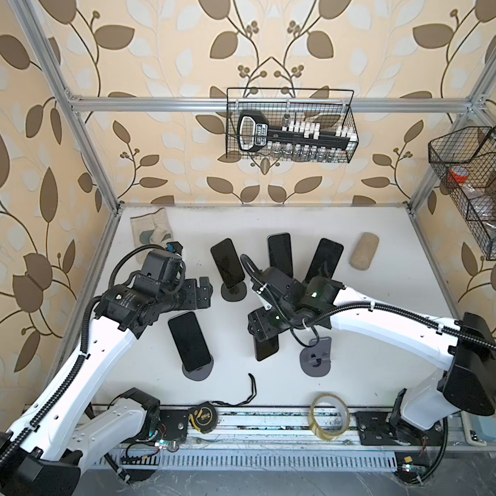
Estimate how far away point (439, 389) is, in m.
0.49
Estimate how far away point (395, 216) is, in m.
1.21
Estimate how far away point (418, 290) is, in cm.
99.5
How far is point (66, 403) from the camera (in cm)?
41.2
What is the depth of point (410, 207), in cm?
124.1
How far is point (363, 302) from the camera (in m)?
0.52
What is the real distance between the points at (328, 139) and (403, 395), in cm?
62.6
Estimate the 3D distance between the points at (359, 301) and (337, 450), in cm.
43.8
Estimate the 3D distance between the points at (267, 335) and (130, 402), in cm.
31.4
